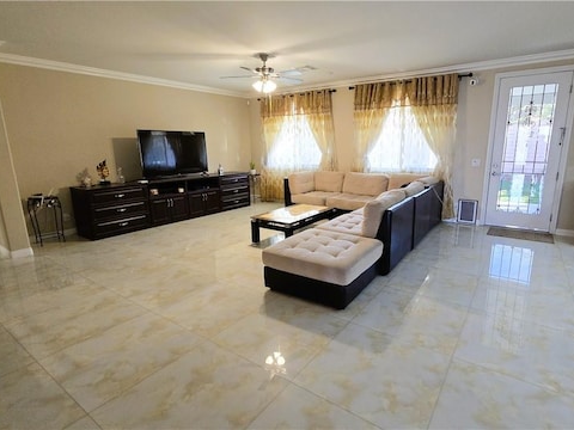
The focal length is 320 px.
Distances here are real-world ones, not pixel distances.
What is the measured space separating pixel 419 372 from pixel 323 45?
371 centimetres

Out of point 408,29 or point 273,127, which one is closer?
point 408,29

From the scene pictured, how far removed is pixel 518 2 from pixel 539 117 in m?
2.50

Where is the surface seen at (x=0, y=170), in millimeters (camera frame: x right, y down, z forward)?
(-3543, -560, 4289)

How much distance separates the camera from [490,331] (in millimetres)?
2300

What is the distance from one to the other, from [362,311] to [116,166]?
16.9ft

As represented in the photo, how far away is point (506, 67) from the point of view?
451cm

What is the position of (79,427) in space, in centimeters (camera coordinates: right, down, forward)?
(-107, 111, 176)

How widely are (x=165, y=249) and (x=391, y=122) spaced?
443 cm

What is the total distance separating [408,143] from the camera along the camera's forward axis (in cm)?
564

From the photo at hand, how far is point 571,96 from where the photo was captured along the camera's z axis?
4.10m

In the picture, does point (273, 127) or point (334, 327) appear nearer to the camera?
point (334, 327)

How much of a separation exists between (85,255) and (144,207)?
1.38 m

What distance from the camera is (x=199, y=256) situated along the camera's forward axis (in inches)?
168

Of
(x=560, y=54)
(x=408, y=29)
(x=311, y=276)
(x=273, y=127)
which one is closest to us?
(x=311, y=276)

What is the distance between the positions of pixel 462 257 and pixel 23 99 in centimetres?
638

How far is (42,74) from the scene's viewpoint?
494 centimetres

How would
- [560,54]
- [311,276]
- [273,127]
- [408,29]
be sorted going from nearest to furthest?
[311,276] < [408,29] < [560,54] < [273,127]

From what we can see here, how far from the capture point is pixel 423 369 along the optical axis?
77.1 inches

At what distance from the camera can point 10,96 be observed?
4.74 m

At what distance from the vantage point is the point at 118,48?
4.18 meters

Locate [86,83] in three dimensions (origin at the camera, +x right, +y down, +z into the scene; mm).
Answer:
(-3172, -2117, 5377)

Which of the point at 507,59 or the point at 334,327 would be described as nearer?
the point at 334,327
